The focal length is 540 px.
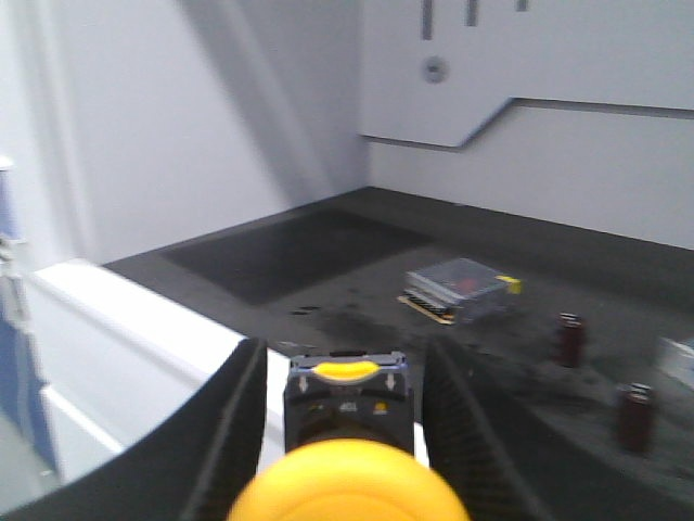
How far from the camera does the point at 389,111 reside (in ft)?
4.043

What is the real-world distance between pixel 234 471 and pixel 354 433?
0.117 feet

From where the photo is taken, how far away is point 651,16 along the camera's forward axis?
87.7cm

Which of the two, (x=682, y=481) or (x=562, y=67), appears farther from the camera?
(x=562, y=67)

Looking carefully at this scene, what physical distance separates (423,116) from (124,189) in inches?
25.60

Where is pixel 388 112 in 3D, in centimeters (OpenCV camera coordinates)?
(10.1, -30.2, 123.5)

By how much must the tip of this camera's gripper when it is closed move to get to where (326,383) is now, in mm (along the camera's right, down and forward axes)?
(-4, 2, 3)

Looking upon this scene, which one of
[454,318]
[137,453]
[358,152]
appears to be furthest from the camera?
[358,152]

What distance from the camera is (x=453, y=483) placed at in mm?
97

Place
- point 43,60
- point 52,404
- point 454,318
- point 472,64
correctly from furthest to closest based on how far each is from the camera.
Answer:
point 472,64 > point 52,404 > point 43,60 > point 454,318

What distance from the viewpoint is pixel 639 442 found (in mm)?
471

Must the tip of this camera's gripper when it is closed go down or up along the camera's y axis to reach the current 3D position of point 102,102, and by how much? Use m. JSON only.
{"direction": "up", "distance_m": 0.239}

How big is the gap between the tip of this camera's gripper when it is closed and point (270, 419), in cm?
39.4

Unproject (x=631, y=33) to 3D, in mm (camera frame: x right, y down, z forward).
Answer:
(478, -351, 901)

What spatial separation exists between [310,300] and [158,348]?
0.699 feet

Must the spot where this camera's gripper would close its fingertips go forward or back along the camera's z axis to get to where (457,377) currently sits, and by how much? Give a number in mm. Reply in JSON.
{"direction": "back", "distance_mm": 24}

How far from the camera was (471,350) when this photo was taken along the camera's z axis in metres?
0.624

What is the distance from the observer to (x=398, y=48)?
1.168m

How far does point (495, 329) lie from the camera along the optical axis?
67.0cm

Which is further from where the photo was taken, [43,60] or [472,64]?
[472,64]

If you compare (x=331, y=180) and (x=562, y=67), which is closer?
(x=562, y=67)

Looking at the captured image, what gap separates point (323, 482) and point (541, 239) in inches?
38.79

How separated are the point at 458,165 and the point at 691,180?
0.438m

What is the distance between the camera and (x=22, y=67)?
0.708m

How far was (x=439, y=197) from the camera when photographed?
1245 mm

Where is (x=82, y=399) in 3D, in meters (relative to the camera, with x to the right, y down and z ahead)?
(-0.407, 0.244, 0.841)

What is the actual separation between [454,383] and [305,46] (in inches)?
43.09
